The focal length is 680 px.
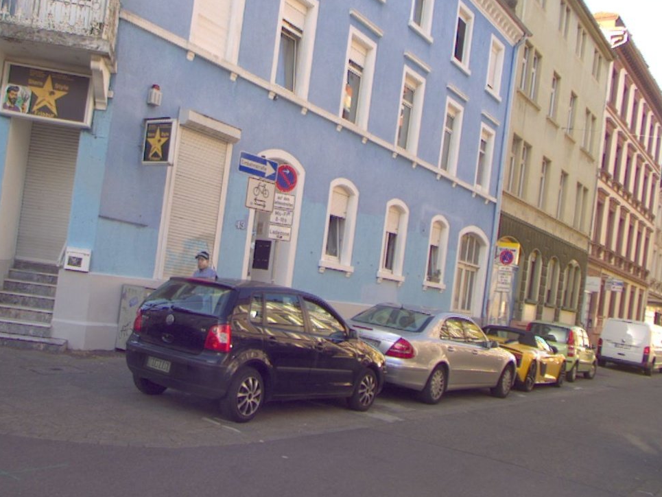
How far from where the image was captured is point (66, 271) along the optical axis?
9981mm

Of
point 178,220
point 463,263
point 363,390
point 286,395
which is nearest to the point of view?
point 286,395

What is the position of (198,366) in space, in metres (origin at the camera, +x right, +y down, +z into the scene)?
(-1.34, 1.16, 6.74)

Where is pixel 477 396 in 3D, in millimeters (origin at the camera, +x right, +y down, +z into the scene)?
(2742, 2709, 13138)

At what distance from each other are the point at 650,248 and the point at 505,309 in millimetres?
26696

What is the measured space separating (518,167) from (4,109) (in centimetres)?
2008

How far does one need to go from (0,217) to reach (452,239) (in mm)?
14402

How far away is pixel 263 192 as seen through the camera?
10.1 metres

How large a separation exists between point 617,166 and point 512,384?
29.0 m

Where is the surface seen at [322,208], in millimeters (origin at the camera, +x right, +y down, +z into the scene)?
(-225, -867, 15383)

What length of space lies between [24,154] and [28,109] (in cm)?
127

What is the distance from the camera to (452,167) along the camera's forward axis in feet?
69.8

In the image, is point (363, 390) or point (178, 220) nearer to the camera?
point (363, 390)

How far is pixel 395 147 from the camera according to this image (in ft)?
59.1

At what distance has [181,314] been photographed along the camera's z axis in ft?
23.1

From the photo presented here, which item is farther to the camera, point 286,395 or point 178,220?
point 178,220

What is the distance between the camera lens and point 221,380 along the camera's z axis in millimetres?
6707

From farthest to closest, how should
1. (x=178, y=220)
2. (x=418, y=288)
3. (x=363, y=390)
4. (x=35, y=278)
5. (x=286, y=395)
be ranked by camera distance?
(x=418, y=288) > (x=178, y=220) > (x=35, y=278) > (x=363, y=390) > (x=286, y=395)

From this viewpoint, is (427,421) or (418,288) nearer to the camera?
(427,421)

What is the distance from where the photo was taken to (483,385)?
12358 mm

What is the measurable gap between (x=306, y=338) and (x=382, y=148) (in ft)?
33.2

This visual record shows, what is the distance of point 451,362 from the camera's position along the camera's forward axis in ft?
36.3

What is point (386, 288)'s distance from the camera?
59.6 ft
